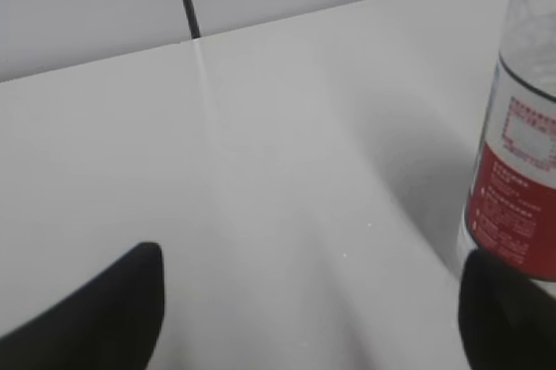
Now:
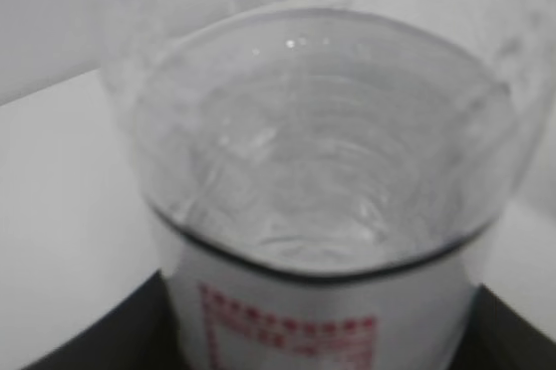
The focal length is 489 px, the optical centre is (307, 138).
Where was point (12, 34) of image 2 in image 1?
out of view
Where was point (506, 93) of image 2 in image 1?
out of view
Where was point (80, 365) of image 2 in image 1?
on the gripper
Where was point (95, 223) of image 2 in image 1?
[349, 105]
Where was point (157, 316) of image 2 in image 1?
on the gripper
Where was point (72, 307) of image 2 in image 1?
[340, 146]
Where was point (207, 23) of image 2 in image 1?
out of view
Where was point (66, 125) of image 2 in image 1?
[324, 42]
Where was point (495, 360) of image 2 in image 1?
on the gripper
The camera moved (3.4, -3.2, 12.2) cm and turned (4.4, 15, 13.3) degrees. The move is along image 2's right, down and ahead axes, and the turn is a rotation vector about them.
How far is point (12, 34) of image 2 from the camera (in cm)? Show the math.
Same point in image 1: out of view, so can't triangulate
Depth by eye ≈ 32.1 cm
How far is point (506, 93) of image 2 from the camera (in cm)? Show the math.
Same point in image 1: out of view, so can't triangulate
Depth by eye ≈ 30.5 cm
